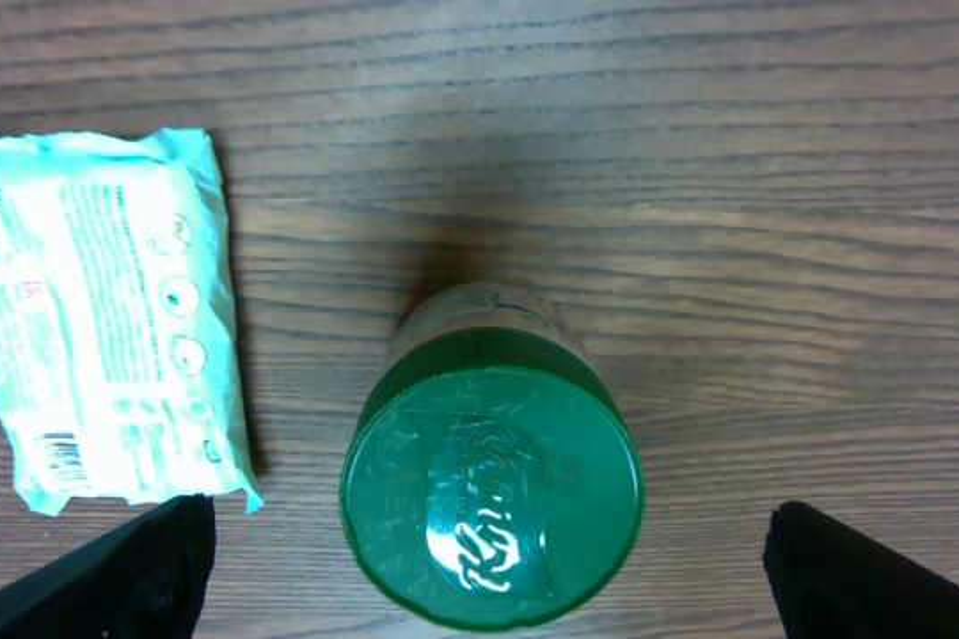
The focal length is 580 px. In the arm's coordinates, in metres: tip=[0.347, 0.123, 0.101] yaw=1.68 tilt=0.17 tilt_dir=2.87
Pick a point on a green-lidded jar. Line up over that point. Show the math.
Green-lidded jar: pixel (492, 487)
Where the gripper would land: (487, 476)
Gap right in the image ≈ 0.001 m
Gap up in the image ≈ -0.003 m
Image right, in the arm's axes = (cos(yaw), sin(yaw)) = (cos(1.68), sin(1.68)) = (-0.109, 0.994)
Image up, in the arm's axes = (-sin(yaw), cos(yaw)) = (-0.994, -0.109)
Move = gap right * image right + gap up * image up = 0.001 * (-0.109, 0.994) + (-0.003) * (-0.994, -0.109) = (0.003, 0.001) m
New position = tip + move = (0.347, 0.123) + (0.003, 0.001) = (0.350, 0.124) m
Distance to move = sqrt(0.003^2 + 0.001^2) = 0.003 m
Lined up before the move (within 0.02 m)? 0.003 < 0.02, so yes
